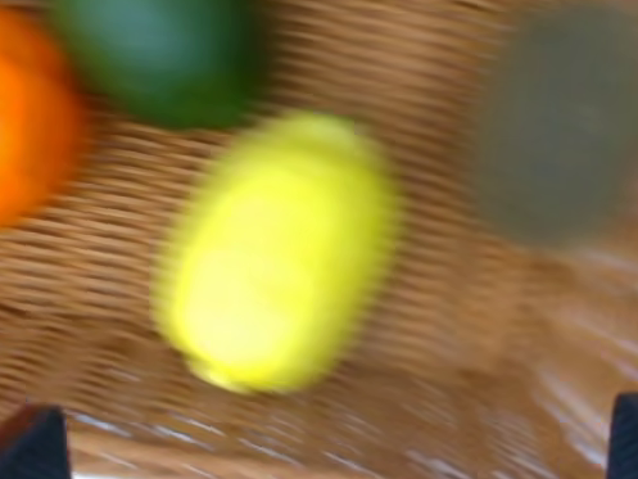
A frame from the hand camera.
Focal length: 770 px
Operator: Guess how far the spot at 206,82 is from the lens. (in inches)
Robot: 9.1in, roughly.
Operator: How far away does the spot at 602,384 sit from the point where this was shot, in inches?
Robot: 9.6in or so.
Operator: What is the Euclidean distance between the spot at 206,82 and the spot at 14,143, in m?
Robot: Straight line: 0.059m.
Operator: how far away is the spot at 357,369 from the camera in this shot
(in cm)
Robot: It's about 28.3cm away.
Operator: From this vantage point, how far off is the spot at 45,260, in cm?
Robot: Roughly 27.5cm from the viewpoint.
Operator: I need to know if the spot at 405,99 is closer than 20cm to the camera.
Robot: No
